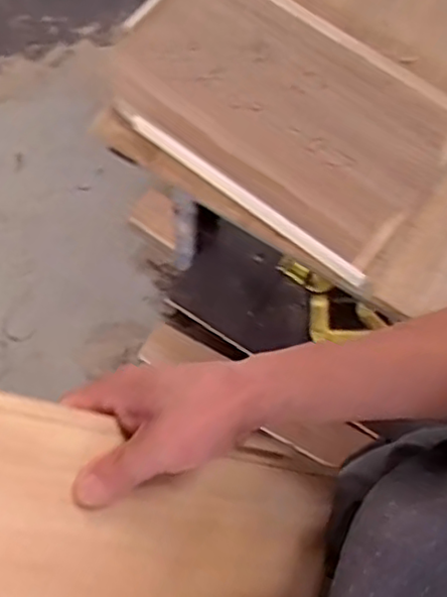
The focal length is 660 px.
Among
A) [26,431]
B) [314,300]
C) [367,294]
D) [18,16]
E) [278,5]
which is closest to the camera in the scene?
[26,431]

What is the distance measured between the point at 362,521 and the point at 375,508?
0.037ft

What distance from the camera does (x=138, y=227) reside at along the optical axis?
5.398 feet

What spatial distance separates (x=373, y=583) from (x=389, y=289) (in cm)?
43.1

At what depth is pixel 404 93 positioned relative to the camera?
847 millimetres

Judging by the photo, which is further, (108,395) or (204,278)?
(204,278)

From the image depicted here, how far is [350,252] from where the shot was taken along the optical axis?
0.778 meters

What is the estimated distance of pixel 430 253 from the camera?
790 mm

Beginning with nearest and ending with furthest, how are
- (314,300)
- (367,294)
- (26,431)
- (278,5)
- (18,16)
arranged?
(26,431) → (367,294) → (278,5) → (314,300) → (18,16)

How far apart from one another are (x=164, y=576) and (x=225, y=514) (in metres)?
0.055

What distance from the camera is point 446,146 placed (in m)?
0.837

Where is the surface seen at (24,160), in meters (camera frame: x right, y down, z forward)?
(-0.521, -0.361, 1.684)

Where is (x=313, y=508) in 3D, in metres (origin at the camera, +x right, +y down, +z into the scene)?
(0.065, 0.152, 0.492)

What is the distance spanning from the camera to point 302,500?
0.487 m

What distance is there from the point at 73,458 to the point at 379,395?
198 mm

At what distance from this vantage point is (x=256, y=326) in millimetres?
1395

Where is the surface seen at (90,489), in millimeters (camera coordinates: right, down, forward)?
(-79, 112, 391)

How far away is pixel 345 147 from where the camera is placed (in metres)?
0.821

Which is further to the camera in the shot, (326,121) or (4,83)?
(4,83)

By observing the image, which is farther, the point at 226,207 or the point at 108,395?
the point at 226,207

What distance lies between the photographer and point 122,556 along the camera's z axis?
16.00 inches

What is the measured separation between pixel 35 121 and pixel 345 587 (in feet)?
5.052

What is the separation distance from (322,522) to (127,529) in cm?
15.8
